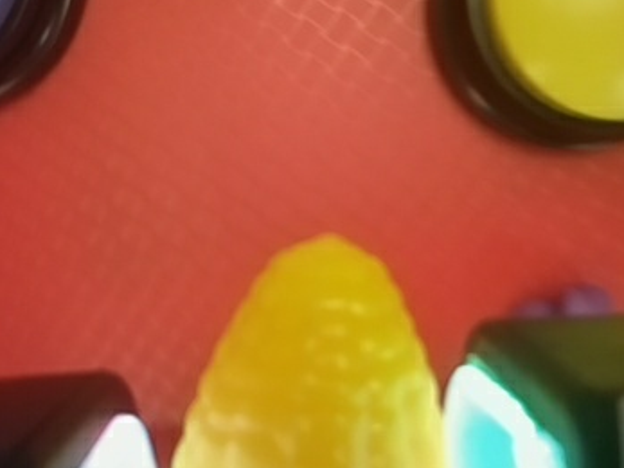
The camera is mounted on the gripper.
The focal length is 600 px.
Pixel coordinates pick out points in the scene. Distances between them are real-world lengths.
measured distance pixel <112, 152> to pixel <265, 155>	4.8 cm
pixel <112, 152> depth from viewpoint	18.2 cm
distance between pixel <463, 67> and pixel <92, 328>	14.0 cm
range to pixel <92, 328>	19.0 cm
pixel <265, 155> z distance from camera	18.3 cm
